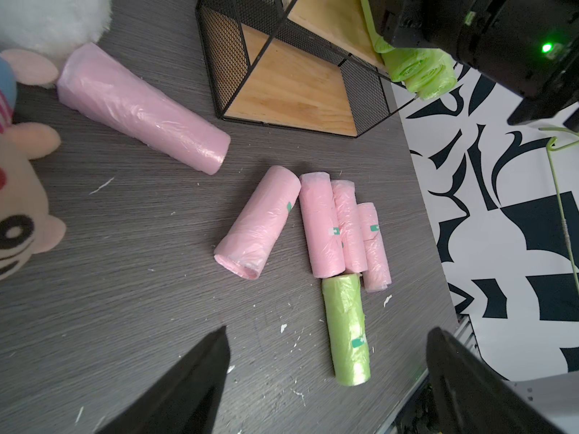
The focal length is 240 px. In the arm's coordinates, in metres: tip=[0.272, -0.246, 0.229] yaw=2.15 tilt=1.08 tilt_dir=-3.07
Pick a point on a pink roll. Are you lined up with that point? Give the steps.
Pink roll: at (98, 88)
Where the gripper would land if it went straight down: (179, 332)
Offset right in the image: about -0.113 m
Offset up in the image: about 0.179 m
Image right, in the arm's axes = (cos(yaw), sin(yaw)) = (cos(2.15), sin(2.15)) = (-0.547, 0.837)
Image up, in the arm's axes = (-sin(yaw), cos(yaw)) = (-0.837, -0.547)
Move = offset right * image right + offset up * image up = -0.113 * (-0.547, 0.837) + 0.179 * (-0.837, -0.547) = (-0.088, -0.192) m
Target = tip + move = (0.272, -0.246) + (-0.088, -0.192) = (0.184, -0.438) m
Length of the move = sqrt((-0.088)^2 + (-0.192)^2) = 0.211 m
Lined up (within 0.02 m)? 0.211 >= 0.02, so no
